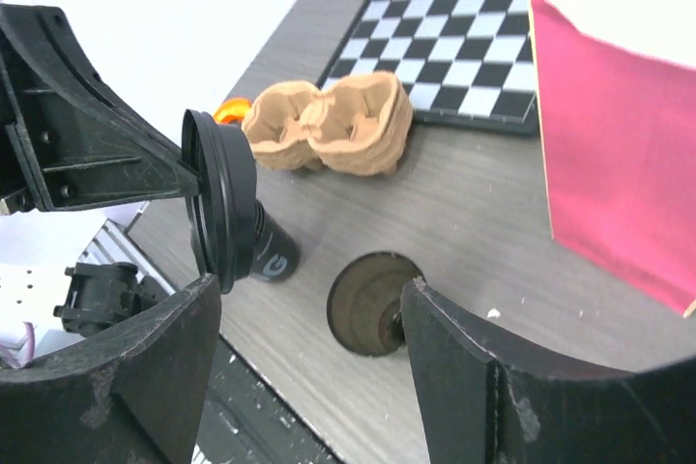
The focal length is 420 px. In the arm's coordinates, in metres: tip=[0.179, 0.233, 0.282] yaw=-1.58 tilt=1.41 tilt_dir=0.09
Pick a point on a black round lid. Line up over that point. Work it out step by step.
Black round lid: at (217, 155)
Spot straight below the gripper: (474, 394)
Error right in the image ≈ -0.035 m
Error up in the image ≈ 0.060 m
Image right, in the arm's axes = (cos(yaw), sin(yaw)) = (cos(-1.58), sin(-1.58)) = (-0.009, -1.000)
Image up, in the arm's axes = (-sin(yaw), cos(yaw)) = (1.000, -0.009)
Move = error right × image right + error up × image up = -0.035 × (-0.009, -1.000) + 0.060 × (1.000, -0.009) = (0.060, 0.034) m
Target = tip + move = (0.179, 0.233) + (0.060, 0.034) = (0.239, 0.267) m
Distance to move = √(0.060² + 0.034²) = 0.069 m
Lined up already (within 0.02 m)? 0.069 ≥ 0.02, so no
